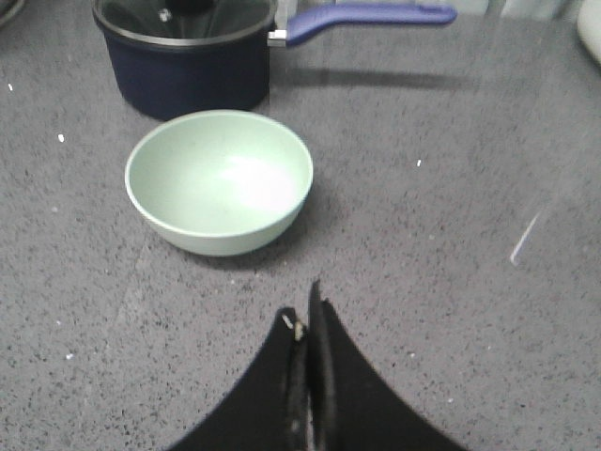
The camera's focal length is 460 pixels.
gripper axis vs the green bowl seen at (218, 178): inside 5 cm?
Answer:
no
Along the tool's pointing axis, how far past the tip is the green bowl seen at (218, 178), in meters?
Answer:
0.283 m
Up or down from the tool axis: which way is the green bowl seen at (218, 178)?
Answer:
down
